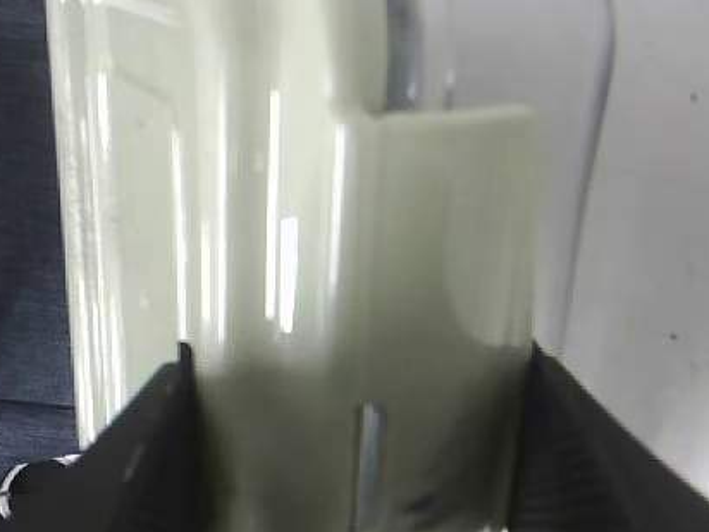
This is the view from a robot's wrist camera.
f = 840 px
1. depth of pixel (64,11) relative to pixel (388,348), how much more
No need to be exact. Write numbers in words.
five centimetres
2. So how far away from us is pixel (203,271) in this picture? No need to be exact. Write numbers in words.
ten centimetres
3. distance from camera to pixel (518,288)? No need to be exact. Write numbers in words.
ten centimetres
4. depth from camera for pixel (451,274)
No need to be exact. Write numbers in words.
nine centimetres
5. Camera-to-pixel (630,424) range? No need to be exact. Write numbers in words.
sixteen centimetres
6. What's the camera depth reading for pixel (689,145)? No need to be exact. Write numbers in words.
fourteen centimetres
